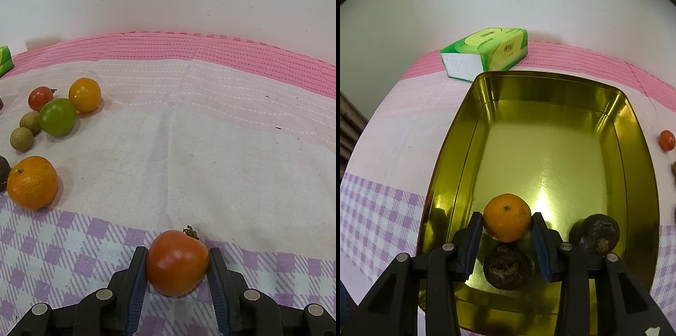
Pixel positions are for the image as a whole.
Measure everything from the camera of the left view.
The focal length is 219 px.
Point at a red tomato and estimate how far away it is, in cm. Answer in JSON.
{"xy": [177, 263], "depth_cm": 10.0}
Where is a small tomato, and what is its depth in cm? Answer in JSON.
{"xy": [40, 97], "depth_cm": 19.3}
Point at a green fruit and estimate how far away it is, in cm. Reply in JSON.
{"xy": [57, 117], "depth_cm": 16.4}
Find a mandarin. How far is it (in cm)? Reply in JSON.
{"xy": [32, 182], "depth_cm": 12.4}
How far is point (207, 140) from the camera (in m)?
0.18
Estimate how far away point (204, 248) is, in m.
0.11
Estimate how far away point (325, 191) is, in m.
0.15
